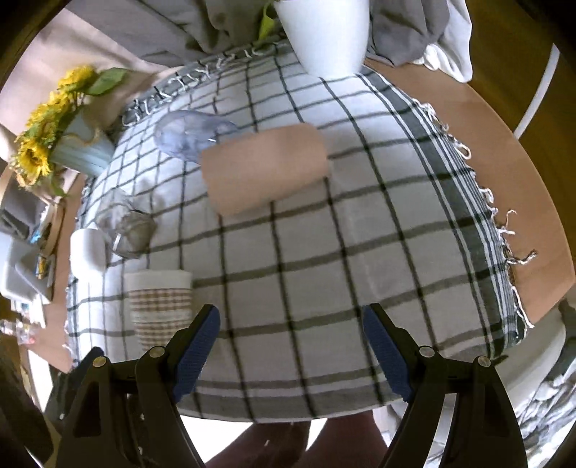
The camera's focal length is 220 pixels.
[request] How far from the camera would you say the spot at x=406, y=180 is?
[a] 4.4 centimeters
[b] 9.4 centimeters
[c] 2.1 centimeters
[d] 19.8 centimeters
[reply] d
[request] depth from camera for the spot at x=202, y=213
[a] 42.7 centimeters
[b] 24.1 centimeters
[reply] b
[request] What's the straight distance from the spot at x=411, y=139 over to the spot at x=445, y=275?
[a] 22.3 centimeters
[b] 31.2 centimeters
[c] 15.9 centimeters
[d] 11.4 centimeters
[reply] c
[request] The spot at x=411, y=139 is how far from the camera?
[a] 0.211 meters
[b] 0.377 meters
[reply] a
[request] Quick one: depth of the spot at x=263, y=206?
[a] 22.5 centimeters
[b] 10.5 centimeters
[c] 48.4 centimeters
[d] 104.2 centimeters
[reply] a
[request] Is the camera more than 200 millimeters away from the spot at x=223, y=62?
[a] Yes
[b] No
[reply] a
